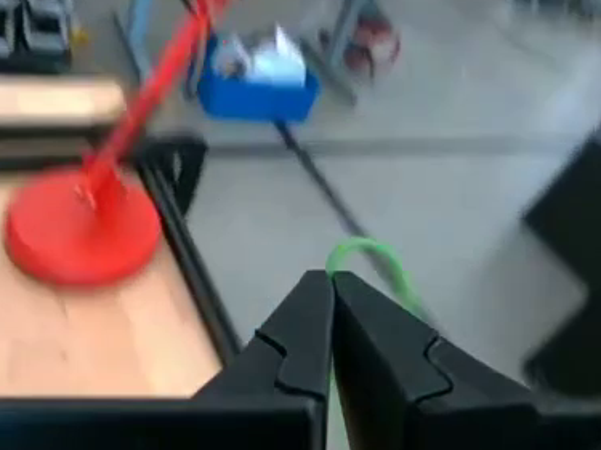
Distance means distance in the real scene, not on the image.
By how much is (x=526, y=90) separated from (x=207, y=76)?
2.782 m

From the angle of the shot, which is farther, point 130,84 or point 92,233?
point 130,84

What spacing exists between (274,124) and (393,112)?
32.64 inches

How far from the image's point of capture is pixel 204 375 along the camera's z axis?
447 millimetres

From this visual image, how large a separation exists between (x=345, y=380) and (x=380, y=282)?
176.5cm

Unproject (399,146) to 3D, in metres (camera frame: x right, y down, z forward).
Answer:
(0.503, -0.403, 2.655)

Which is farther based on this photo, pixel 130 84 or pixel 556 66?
pixel 556 66

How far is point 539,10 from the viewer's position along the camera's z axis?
5943 mm

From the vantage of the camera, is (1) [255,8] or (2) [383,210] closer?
(2) [383,210]

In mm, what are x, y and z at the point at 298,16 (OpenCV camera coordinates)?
(-14, -1359, 3313)

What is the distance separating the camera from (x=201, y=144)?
0.612m

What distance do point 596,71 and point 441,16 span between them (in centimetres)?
166.7

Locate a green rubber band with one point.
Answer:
(371, 268)

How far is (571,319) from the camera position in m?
1.616

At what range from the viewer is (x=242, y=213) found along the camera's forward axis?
1882 millimetres

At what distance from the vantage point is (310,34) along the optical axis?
10.341 ft

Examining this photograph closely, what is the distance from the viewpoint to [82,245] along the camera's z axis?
46.6 cm

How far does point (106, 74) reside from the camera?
83.02 inches
